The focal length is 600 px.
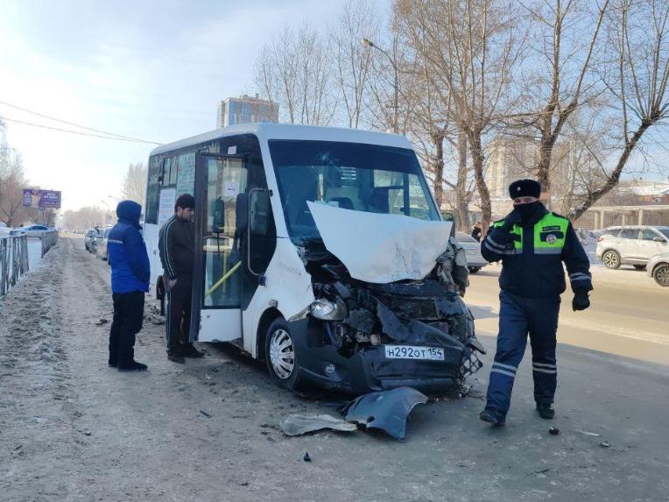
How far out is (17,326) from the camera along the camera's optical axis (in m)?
8.10

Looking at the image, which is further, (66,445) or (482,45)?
(482,45)

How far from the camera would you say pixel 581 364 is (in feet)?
23.0

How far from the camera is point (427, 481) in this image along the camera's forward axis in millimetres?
3714

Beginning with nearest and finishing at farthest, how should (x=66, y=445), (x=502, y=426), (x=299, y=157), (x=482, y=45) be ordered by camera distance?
(x=66, y=445) < (x=502, y=426) < (x=299, y=157) < (x=482, y=45)

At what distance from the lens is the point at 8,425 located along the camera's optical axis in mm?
4291

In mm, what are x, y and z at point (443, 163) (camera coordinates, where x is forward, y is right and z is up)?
(27917, 5041, 4070)

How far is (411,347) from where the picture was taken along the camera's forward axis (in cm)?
497

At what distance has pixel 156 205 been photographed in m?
9.78

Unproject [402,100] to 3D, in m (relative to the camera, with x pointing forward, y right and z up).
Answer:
(28.36, 3.19, 7.13)

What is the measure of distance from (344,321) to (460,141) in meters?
22.7

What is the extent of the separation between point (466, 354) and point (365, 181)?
2.13m

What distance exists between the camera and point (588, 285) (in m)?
4.86

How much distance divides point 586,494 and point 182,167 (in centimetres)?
668

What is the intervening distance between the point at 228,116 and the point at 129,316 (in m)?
37.5

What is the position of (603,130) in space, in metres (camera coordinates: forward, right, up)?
(22.99, 10.14, 4.53)

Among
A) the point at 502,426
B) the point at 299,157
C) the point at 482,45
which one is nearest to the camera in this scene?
the point at 502,426

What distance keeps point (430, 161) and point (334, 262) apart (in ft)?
77.3

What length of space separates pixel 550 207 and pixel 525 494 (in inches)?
1054

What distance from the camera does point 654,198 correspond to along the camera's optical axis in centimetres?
7575

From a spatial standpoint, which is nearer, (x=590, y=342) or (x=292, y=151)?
(x=292, y=151)

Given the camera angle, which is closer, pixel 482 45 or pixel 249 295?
pixel 249 295

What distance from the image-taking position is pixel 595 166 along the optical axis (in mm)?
24297
